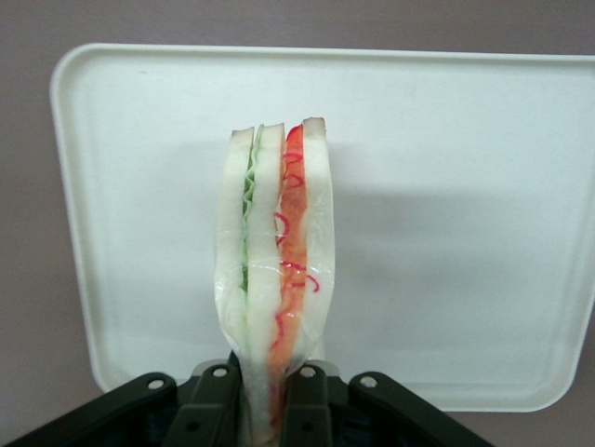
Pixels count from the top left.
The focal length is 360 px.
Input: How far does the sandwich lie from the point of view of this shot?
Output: 13.0 cm
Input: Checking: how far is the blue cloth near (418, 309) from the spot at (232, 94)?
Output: no blue cloth in view
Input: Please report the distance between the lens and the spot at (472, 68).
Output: 23.4 cm
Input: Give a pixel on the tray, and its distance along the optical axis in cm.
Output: (464, 214), 25.9 cm
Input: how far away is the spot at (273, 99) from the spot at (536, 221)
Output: 20.7 cm
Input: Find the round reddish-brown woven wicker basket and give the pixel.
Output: can't see any round reddish-brown woven wicker basket
